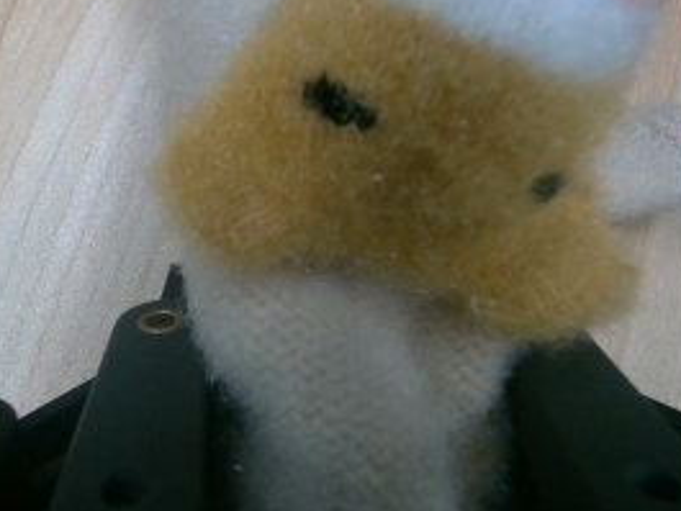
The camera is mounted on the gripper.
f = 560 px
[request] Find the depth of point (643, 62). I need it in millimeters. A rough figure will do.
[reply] around 132 millimeters
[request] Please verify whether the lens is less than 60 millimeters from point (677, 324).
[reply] no
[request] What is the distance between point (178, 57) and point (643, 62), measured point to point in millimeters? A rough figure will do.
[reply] around 102 millimeters
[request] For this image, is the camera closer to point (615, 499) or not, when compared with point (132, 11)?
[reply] yes
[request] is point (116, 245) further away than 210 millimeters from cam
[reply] no
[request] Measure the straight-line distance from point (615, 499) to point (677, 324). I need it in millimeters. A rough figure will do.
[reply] around 76 millimeters
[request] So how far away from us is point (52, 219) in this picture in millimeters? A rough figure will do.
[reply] around 107 millimeters
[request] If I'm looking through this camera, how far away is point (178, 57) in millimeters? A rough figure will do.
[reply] around 98 millimeters
